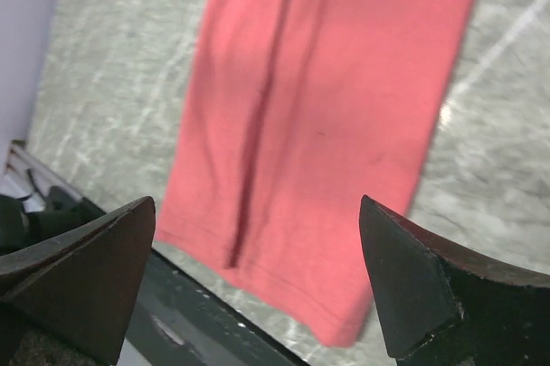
**Question:** What's the distance between the gripper's fingertips and the red cloth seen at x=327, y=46?
A: 40.9 centimeters
B: 21.4 centimeters
**Answer:** B: 21.4 centimeters

